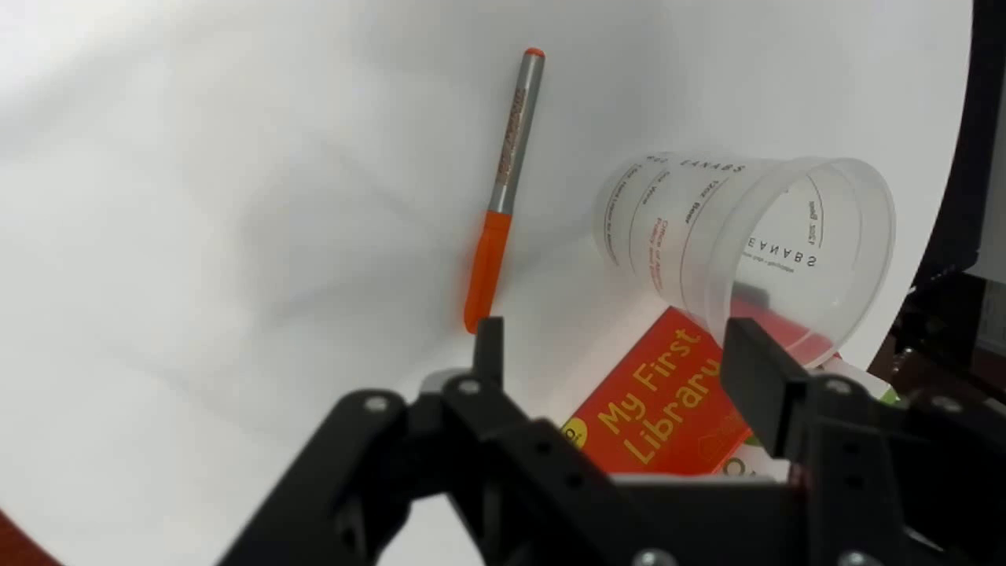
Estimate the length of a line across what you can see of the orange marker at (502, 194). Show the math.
Physical size ~ 14.1 cm
Endpoints: (471, 332), (536, 49)
Size in the image = sqrt((536 - 471)**2 + (332 - 49)**2) = 290 px
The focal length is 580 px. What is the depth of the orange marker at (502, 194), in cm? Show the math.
Depth = focal length * physical size / size in the image = 580 * 14.1 / 290 = 28.2 cm
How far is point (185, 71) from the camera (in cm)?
21.5
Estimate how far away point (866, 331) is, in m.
0.483
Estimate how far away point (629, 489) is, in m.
0.094
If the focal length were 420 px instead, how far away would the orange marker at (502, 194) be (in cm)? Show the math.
Depth = focal length * physical size / size in the image = 420 * 14.1 / 290 = 20.4 cm
